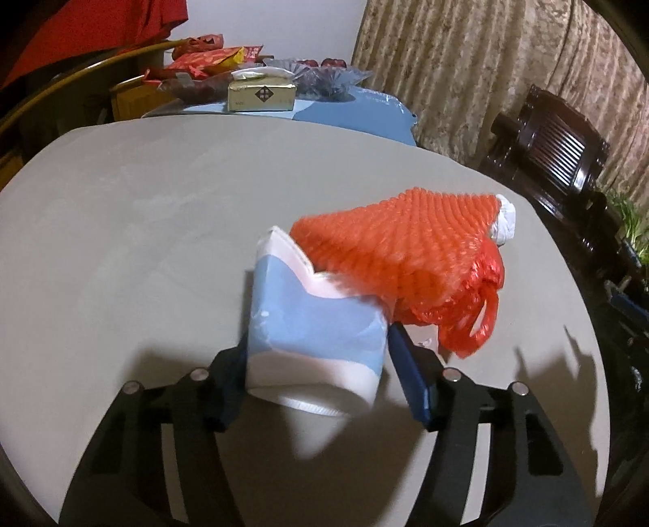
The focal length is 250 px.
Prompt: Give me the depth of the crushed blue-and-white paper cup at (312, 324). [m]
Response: Approximately 0.096 metres.

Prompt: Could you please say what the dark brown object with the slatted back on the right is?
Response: A wooden chair

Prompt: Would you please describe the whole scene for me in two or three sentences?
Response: A black two-fingered gripper reaches over a pale round table, with a blue-and-white paper cup and a bundle of orange-red plastic wrapping between or near its fingers. Behind them is a light blue surface holding a small box and some packaged items. A patterned curtain and a dark wooden chair are visible in the background.

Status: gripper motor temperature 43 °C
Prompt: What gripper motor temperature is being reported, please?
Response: 43 °C

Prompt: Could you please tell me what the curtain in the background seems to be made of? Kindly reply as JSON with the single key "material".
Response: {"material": "fabric"}

